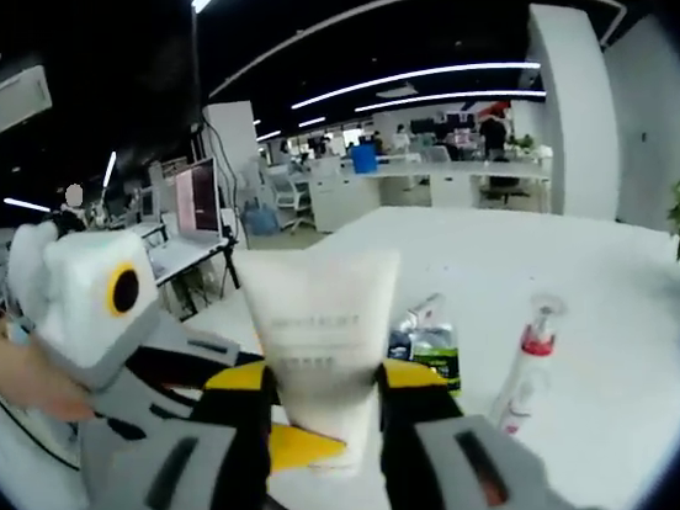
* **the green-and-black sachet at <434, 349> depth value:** 14.8 in.
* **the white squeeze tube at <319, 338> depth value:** 3.7 in.
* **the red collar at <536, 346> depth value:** 7.2 in.
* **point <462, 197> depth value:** 86.3 in.
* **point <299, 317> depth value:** 3.6 in.
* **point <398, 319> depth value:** 18.4 in.
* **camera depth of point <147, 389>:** 3.5 in.
